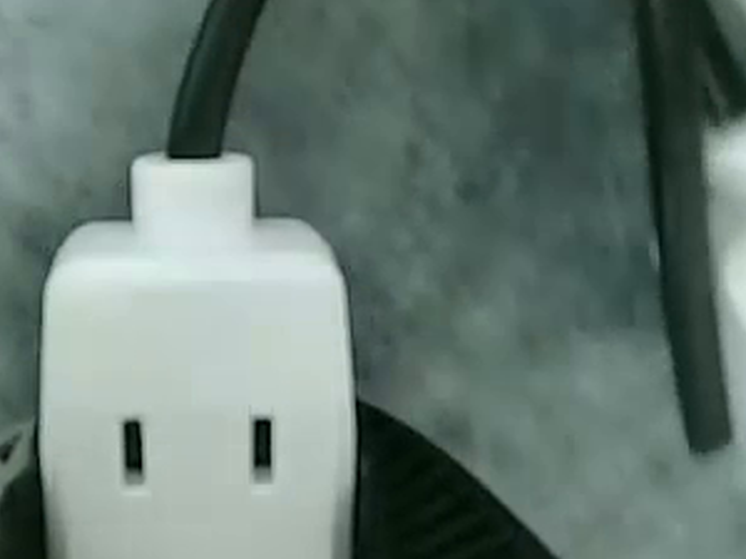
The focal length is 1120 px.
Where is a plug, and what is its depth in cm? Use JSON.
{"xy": [197, 388], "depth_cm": 10.4}
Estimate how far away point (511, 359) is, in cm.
13.0
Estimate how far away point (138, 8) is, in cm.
11.5
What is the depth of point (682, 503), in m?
0.136
